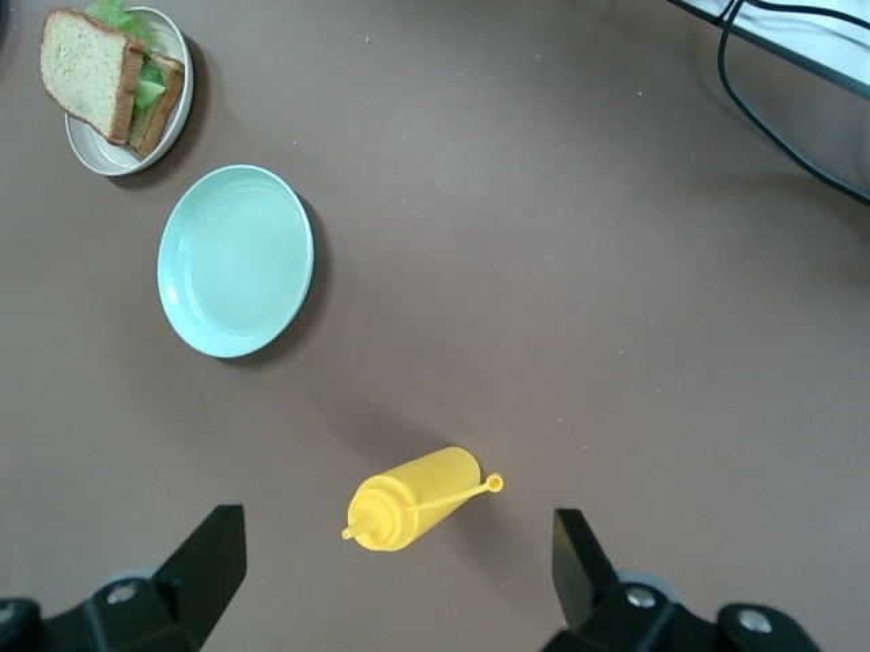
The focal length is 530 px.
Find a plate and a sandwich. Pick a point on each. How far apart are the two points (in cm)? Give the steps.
Plate: pixel (237, 245), depth ≈ 55.6 cm
Sandwich: pixel (103, 71), depth ≈ 55.9 cm
Gap across the image ≈ 23.8 cm
Depth gap = 55.9 − 55.6 = 0.3 cm
Distance = √(gap across the image² + depth gap²) = √(23.8² + 0.3²) = 23.8 cm
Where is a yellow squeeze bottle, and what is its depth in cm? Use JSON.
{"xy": [400, 503], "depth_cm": 32.1}
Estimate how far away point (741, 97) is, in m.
0.397
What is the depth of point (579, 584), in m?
0.118
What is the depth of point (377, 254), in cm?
50.2
